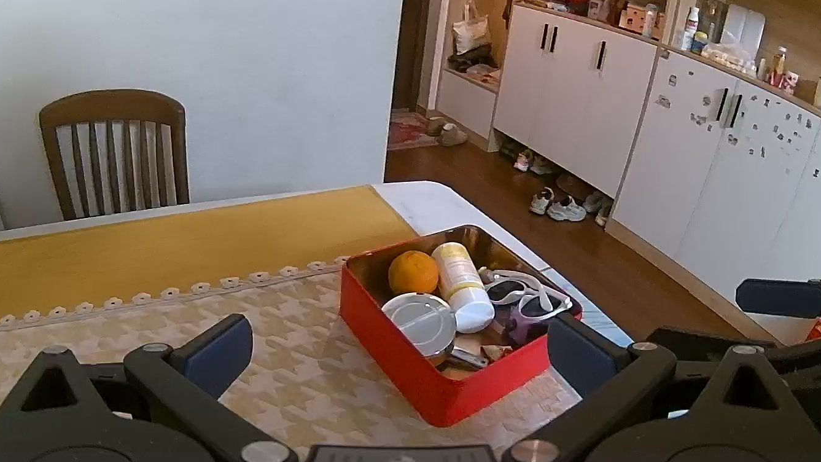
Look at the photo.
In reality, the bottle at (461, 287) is four centimetres wide.
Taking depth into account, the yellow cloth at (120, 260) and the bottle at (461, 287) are forty-one centimetres apart.
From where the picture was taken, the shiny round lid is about forty-two centimetres away.
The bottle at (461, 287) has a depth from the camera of forty-six centimetres.
